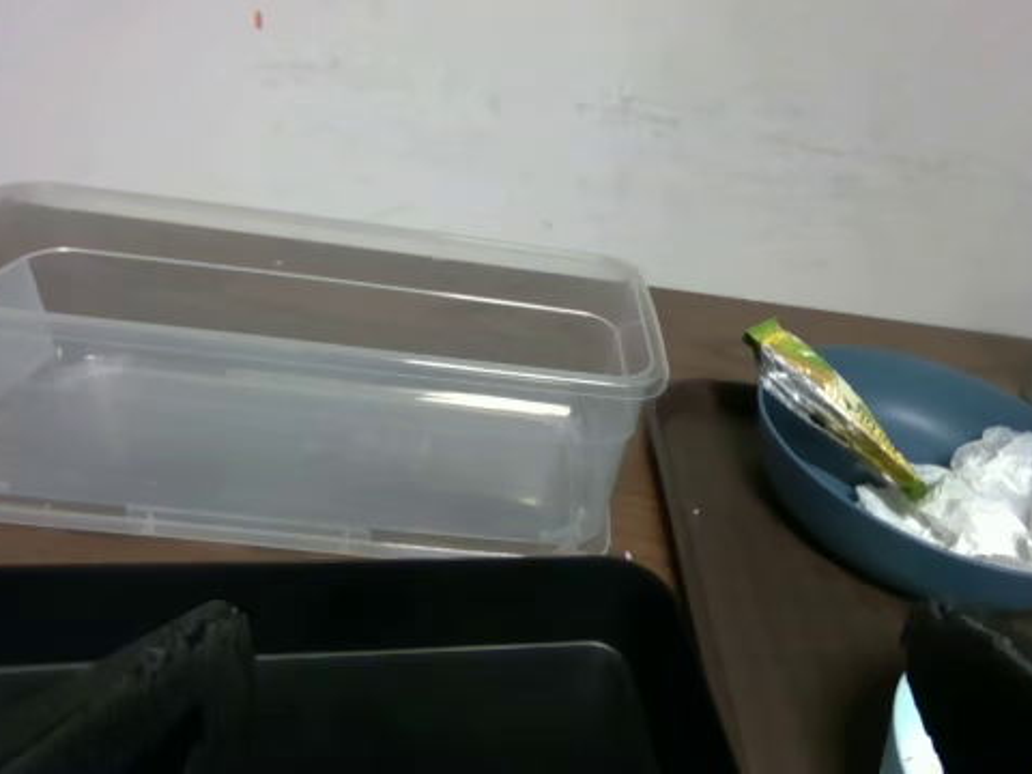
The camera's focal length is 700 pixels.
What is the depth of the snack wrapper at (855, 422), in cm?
38.1
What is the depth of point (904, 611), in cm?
33.4
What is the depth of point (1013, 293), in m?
0.63
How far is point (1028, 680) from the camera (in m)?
0.07
